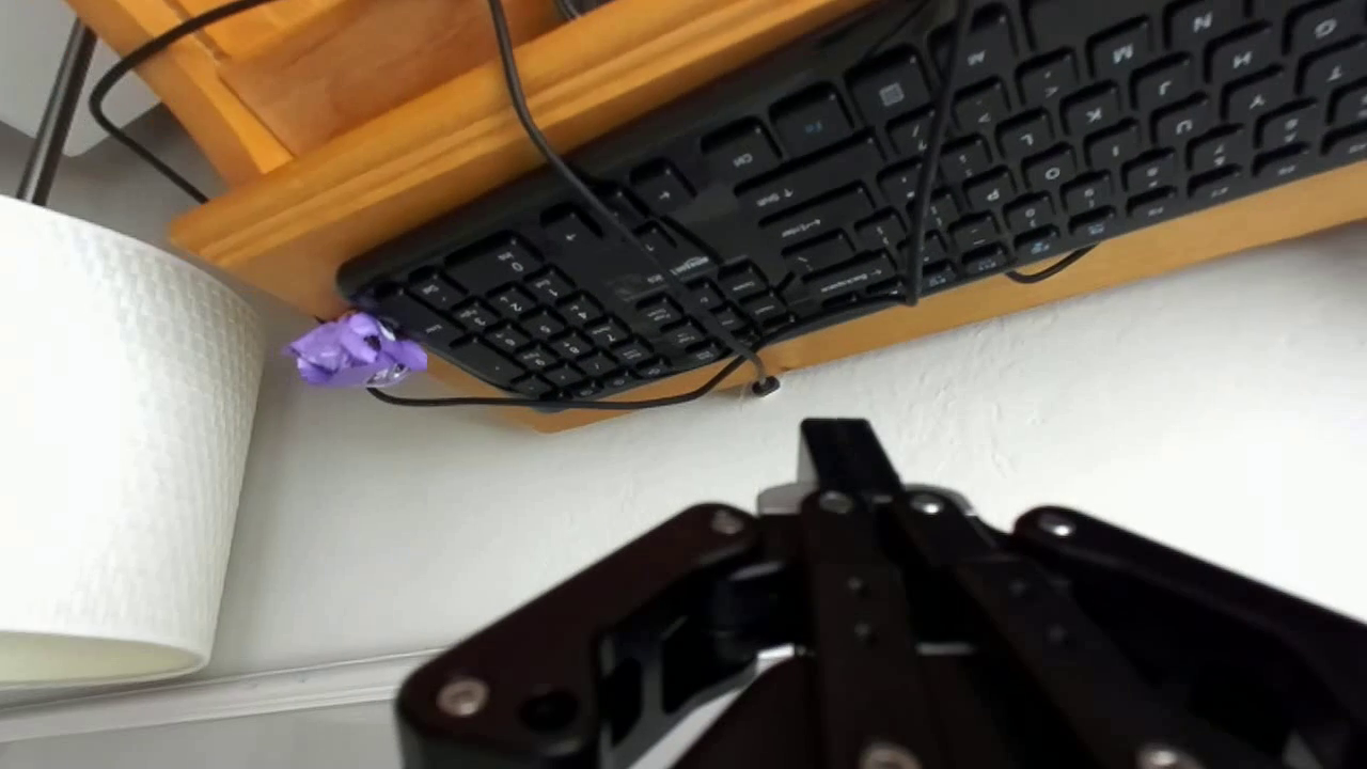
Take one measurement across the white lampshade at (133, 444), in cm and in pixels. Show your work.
Actual span: about 28.5 cm
Endpoints: (133, 238), (133, 684)
Span in pixels = 684 - 238 = 446 px
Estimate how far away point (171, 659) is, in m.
0.471
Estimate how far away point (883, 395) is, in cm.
43.6
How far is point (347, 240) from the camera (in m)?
0.292
